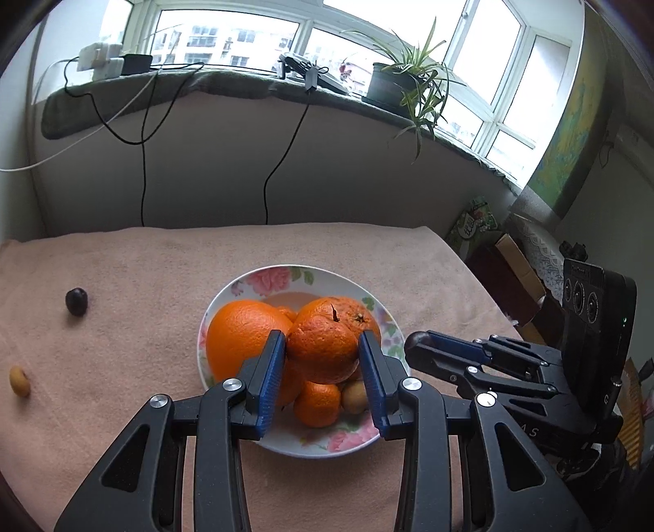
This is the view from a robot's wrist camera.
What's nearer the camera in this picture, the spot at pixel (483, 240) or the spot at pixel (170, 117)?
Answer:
the spot at pixel (170, 117)
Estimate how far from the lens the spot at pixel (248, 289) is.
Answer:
22.2 cm
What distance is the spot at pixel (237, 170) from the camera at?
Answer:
38.9 cm
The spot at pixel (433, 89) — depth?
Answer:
38.3 cm
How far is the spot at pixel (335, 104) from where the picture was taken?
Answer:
37.8 cm
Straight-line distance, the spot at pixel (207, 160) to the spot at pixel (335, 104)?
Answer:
24.2 cm
